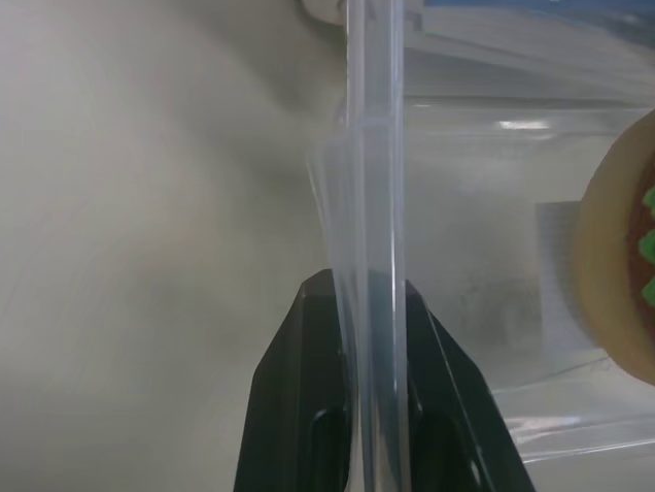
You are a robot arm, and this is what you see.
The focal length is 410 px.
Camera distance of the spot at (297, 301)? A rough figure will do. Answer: Approx. 7 cm
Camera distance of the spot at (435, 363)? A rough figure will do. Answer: Approx. 6 cm
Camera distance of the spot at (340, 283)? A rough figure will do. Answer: Approx. 7 cm
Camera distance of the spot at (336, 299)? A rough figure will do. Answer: Approx. 7 cm
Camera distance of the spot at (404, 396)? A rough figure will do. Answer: Approx. 6 cm
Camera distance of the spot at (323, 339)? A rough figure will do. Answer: Approx. 7 cm
